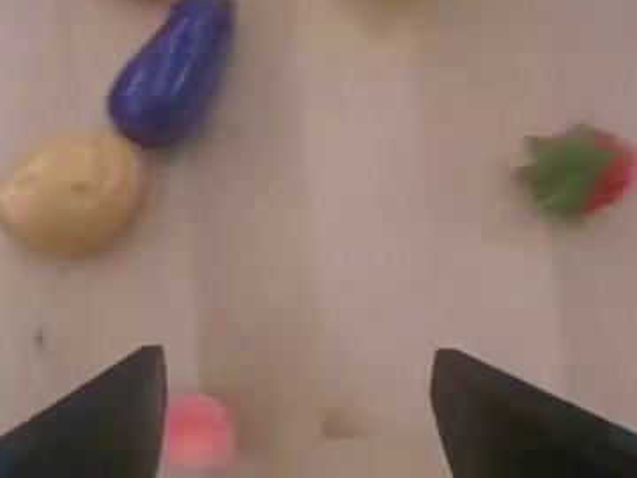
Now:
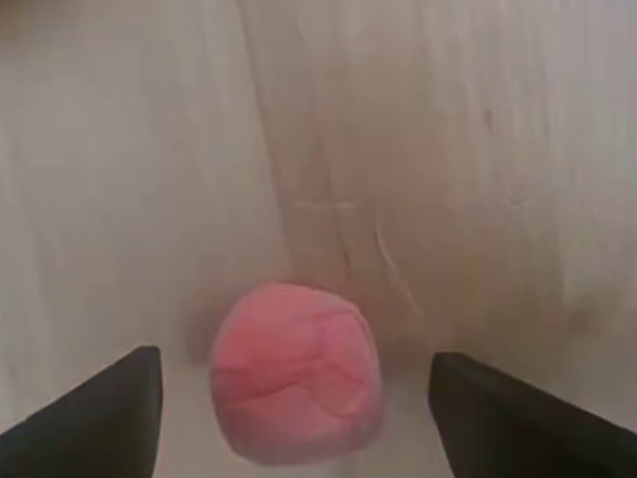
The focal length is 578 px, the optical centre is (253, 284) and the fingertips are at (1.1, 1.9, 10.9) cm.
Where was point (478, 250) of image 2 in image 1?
[288, 381]
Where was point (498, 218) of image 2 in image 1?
[297, 369]
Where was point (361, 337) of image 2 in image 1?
[225, 418]
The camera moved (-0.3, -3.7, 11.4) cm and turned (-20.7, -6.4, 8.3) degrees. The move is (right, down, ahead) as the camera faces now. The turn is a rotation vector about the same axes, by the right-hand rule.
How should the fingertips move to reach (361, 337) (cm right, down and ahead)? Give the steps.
In image 1: (225, 418)
Lens distortion: small
Without the rotation = (225, 418) rotated by (20.7, 6.4, -8.3) degrees = (294, 205)
Parallax in y = 205 − 337 = -132 px
Pixels from centre = 205 − 284 = -79 px
Depth = (focal length × move down − pixels from centre × move ahead) / parallax = (578 × (-3.7) − (-79) × 11.4) / (-132) = (-2138.6 − (-900.6)) / (-132) = -1238 / (-132) = 9.4 cm
Right of the camera = (x − centre x) × depth / focal length = (361 − 253) × 9.4 / 578 = 1.8 cm
Down from the camera = (y − centre y) × depth / focal length = (337 − 284) × 9.4 / 578 = 0.9 cm
Offset = (right, down, depth) − fingertips = (1.8, 0.9, 9.4) − (1.1, 1.9, 10.9) = (0.7, -1.0, -1.5) cm
Between the fingers? maybe
